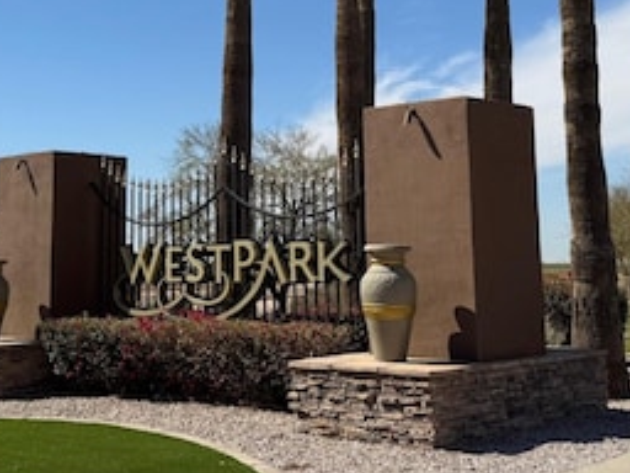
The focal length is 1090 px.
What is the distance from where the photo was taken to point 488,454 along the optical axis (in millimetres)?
9946

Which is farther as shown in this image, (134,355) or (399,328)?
(134,355)

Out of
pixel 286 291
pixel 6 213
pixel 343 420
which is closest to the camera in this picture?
pixel 343 420

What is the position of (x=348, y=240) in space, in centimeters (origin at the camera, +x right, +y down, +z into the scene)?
(39, 3, 1311)

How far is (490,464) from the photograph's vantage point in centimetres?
944

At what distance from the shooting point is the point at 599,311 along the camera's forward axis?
14487mm

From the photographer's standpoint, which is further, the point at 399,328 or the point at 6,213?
the point at 6,213

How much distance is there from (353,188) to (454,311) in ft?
8.29

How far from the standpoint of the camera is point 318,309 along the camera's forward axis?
1357cm

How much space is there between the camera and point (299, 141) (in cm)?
4165

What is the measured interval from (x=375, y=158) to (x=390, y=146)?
0.73ft

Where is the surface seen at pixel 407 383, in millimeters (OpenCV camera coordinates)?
(853, 1341, 10448)

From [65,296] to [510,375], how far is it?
7071 millimetres

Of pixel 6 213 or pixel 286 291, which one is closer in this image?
pixel 286 291

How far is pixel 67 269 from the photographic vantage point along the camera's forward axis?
619 inches

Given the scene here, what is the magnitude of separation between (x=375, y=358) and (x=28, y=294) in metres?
6.50

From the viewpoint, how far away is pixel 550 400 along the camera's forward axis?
11.8m

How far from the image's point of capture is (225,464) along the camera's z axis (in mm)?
9693

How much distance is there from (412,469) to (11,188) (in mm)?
9097

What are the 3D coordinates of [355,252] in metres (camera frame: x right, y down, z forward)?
(0.47, 0.17, 13.00)

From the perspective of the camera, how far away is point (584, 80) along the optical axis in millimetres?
14866

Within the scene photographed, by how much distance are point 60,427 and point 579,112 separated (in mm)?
7894

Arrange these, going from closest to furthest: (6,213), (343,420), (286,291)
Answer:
(343,420) < (286,291) < (6,213)
